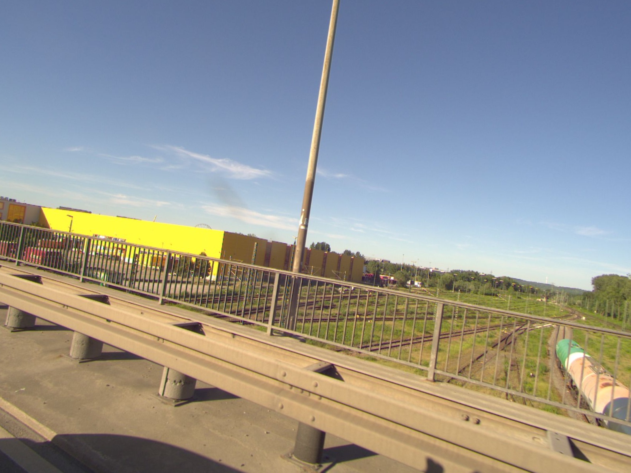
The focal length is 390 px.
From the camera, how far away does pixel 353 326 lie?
2453 inches

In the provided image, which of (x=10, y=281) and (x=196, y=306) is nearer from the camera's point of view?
(x=10, y=281)

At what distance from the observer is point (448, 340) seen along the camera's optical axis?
66567mm

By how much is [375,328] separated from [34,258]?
5776 cm

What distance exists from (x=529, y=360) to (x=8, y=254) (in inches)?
2533

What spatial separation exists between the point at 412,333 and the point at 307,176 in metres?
63.9

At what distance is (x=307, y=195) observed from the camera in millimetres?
6267

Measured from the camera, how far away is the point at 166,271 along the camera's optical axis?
7.18 metres

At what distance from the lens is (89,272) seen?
27.3 feet

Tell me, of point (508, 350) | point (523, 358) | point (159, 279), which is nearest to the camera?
point (159, 279)

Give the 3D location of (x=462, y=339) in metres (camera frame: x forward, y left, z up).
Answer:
(67.33, -25.71, -17.18)

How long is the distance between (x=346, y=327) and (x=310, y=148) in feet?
180

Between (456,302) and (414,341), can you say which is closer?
(456,302)

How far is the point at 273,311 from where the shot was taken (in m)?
63.9

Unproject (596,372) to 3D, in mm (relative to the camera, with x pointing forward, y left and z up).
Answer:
(33017, -24098, -11212)

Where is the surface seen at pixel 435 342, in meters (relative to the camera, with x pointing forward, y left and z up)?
(61.26, -18.99, -16.15)

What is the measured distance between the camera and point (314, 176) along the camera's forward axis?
6285 millimetres

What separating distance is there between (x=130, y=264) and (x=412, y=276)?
75.1 metres

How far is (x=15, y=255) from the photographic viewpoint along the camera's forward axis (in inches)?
378

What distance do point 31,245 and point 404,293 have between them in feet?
29.9

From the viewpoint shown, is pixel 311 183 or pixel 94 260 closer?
pixel 311 183

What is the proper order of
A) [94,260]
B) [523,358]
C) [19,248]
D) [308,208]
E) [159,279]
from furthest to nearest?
1. [523,358]
2. [19,248]
3. [94,260]
4. [159,279]
5. [308,208]

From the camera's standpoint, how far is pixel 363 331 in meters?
59.0
